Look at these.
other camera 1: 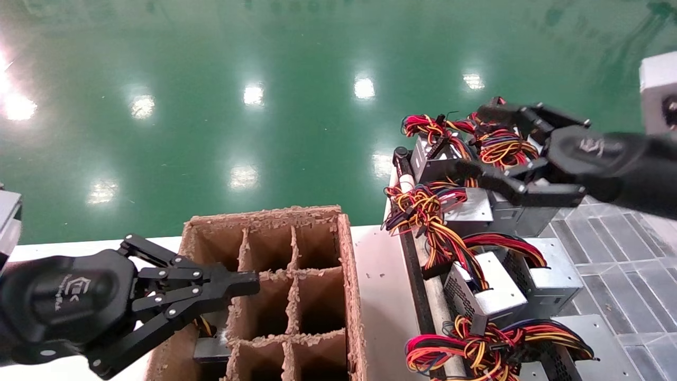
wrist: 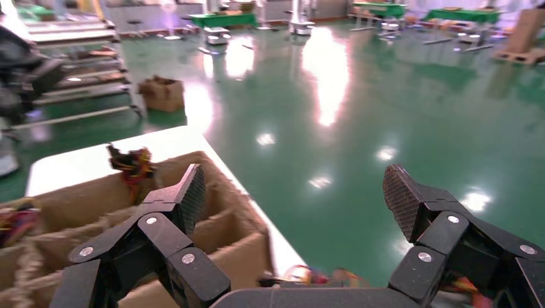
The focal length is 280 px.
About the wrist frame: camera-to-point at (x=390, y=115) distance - 3.1 meters
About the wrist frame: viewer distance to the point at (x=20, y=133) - 2.7 meters
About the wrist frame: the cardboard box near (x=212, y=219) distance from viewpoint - 0.4 meters
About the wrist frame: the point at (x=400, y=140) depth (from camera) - 2.6 meters
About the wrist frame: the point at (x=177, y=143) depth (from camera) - 1.1 meters
